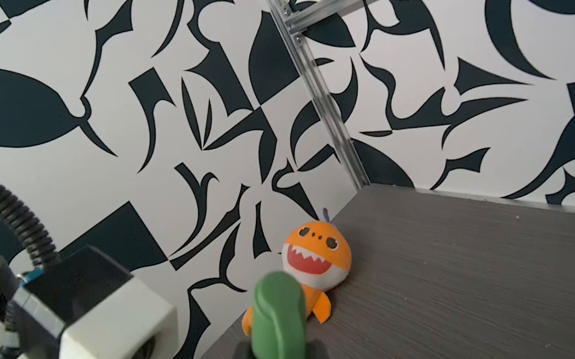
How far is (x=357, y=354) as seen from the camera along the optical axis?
22.01 inches

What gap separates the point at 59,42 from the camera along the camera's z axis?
2.033 ft

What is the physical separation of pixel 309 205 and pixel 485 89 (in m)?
0.458

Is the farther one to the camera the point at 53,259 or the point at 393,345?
the point at 393,345

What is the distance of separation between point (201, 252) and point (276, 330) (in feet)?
2.401

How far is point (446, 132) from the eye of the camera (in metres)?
0.706

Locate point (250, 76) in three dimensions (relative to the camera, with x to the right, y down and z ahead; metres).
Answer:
(-0.084, -0.216, 0.813)

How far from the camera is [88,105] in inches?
25.67

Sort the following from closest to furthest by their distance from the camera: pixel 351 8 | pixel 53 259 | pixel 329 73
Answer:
pixel 53 259, pixel 351 8, pixel 329 73

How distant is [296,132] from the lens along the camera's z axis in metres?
0.888

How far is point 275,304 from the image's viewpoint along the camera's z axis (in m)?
0.088

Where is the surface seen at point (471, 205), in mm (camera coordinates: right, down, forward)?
(327, 41, 686)

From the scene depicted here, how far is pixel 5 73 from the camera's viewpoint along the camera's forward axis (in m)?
0.586

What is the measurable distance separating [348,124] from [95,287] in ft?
2.695

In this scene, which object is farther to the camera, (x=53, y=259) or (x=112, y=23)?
(x=112, y=23)

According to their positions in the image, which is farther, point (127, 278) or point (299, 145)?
point (299, 145)

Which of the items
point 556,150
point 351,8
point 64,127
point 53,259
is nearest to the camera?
point 53,259

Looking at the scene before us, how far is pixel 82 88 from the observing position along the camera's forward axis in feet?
2.113

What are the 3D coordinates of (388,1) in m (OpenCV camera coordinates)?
(0.174, -0.289, 0.631)

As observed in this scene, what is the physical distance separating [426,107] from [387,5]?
192mm

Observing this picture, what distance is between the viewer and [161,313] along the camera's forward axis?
129 millimetres

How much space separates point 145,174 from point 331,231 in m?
0.363
